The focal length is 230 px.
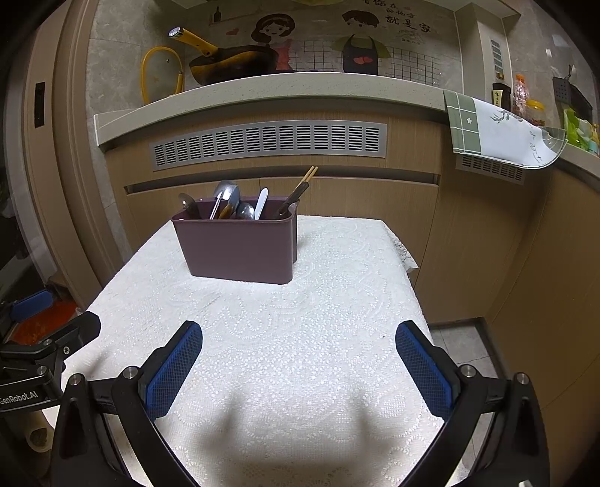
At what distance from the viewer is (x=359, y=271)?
14.29 inches

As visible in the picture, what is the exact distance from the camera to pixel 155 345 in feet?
0.786

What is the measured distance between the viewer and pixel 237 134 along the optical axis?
460 mm

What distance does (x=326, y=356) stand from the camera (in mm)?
236

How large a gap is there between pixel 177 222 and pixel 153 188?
0.368 meters

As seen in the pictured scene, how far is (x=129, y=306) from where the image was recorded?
0.961 ft

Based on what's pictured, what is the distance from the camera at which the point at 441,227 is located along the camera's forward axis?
534 mm

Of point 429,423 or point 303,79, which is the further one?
point 303,79

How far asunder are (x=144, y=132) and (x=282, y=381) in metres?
0.650

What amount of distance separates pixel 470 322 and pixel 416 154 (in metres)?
0.846

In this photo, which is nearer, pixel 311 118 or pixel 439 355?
pixel 439 355

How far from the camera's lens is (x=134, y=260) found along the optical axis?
0.406 m

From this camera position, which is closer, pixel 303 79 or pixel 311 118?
pixel 303 79

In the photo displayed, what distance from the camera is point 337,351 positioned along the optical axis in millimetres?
240

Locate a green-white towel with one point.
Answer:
(498, 131)

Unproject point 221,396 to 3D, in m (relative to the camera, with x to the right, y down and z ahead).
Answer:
(-0.078, 0.144, 0.193)

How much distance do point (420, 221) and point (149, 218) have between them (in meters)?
0.772

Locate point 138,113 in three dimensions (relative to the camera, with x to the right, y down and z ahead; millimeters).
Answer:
(-405, -357, 397)
